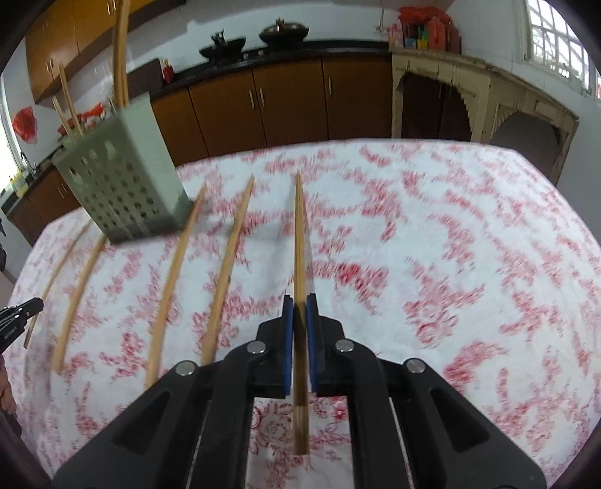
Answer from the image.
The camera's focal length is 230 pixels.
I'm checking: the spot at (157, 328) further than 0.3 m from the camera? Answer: no
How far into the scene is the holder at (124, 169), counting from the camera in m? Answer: ~0.163 m
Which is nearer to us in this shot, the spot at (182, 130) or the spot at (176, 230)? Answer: the spot at (176, 230)
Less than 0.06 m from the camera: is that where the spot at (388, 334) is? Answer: no
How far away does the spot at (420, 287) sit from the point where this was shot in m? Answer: ~0.153 m
